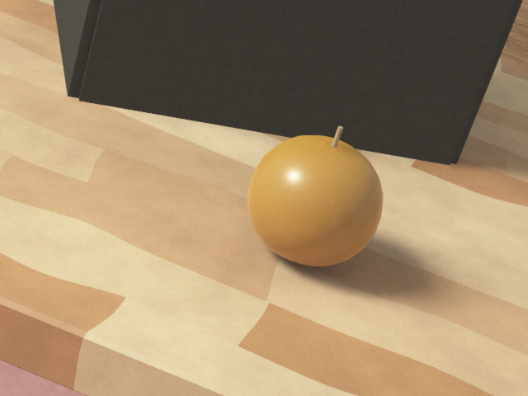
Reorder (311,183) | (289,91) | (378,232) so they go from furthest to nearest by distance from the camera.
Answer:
(289,91) > (378,232) > (311,183)

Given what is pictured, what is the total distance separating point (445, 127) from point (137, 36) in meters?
0.202

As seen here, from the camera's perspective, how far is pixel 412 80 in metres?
0.714

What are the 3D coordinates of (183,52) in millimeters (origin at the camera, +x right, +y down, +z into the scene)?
(-46, -83, 675)

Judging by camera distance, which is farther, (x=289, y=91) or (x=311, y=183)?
(x=289, y=91)

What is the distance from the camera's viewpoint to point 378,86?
712mm

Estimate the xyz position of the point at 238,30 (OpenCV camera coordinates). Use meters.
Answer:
(-0.014, -0.095, 0.675)

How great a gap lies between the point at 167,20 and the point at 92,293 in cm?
21.0

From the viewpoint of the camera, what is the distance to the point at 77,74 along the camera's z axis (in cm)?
67.2

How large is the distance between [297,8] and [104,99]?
0.122m

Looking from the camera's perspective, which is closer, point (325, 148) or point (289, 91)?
point (325, 148)

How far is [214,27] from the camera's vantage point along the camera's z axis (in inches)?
26.42

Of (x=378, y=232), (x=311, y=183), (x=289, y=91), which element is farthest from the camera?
(x=289, y=91)

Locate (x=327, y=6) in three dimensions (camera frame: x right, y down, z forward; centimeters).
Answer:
(3.7, -11.0, 67.9)

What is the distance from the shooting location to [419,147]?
739 mm

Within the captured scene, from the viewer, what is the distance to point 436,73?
0.715 meters

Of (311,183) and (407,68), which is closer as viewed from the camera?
(311,183)

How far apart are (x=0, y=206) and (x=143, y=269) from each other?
7.4 centimetres

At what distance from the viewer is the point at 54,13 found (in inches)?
30.96

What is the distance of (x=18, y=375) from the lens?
192.2 centimetres

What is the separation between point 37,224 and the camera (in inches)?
21.46

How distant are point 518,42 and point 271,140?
233.8 centimetres

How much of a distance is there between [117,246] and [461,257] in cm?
19.7
